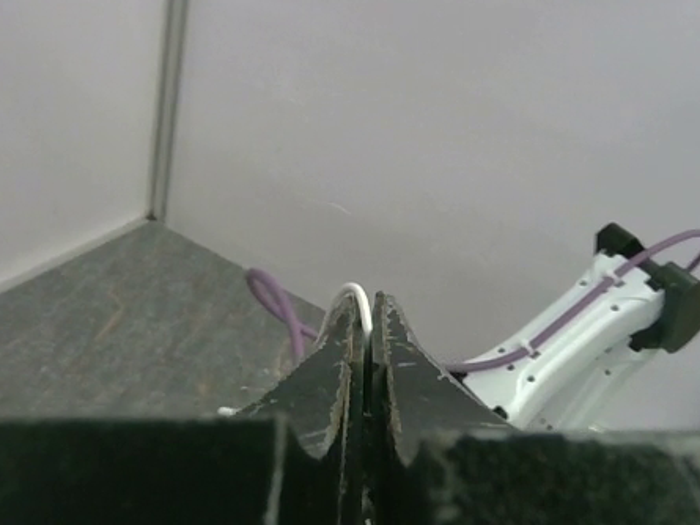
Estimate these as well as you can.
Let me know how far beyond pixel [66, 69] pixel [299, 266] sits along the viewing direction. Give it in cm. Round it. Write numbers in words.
twenty-two centimetres
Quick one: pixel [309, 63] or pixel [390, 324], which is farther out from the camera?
pixel [309, 63]
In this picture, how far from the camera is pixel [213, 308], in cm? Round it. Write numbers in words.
ninety-nine centimetres
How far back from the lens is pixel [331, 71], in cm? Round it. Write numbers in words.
ninety-two centimetres
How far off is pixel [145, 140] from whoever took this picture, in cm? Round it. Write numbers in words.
one hundred nine centimetres
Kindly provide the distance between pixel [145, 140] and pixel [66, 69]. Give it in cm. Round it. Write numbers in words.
twenty-two centimetres
